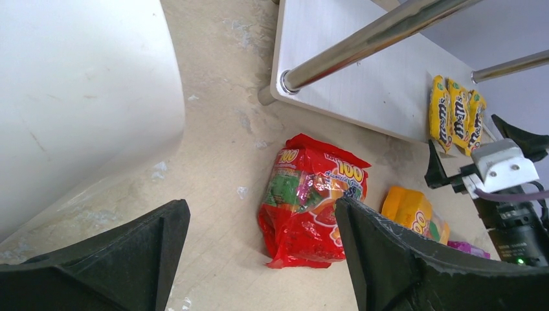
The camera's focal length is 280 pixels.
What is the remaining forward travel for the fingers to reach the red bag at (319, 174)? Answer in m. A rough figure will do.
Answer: approximately 0.13 meters
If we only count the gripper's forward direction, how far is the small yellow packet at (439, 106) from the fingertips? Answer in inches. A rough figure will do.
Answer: approximately 12 inches
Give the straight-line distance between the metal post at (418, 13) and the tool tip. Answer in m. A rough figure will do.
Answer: approximately 0.17 meters
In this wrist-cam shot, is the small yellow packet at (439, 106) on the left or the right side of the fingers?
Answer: right
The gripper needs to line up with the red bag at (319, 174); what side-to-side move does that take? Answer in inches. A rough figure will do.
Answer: right by 2 inches
